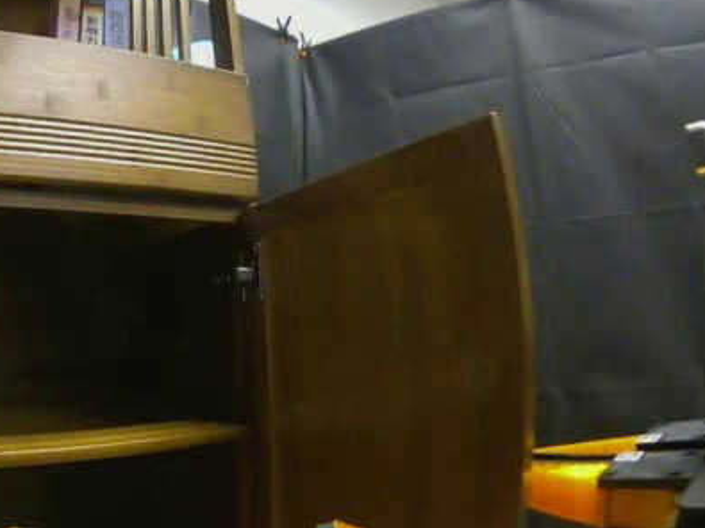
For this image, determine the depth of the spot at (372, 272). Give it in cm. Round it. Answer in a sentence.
The spot at (372, 272) sits 41 centimetres from the camera.
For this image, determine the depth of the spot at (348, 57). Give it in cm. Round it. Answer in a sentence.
The spot at (348, 57) sits 149 centimetres from the camera.
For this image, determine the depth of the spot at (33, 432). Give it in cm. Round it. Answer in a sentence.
The spot at (33, 432) sits 42 centimetres from the camera.
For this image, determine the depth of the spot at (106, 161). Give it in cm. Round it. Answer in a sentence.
The spot at (106, 161) sits 41 centimetres from the camera.
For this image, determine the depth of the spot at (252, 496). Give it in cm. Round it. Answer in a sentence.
The spot at (252, 496) sits 49 centimetres from the camera.
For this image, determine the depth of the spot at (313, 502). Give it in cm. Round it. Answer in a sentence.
The spot at (313, 502) sits 43 centimetres from the camera.
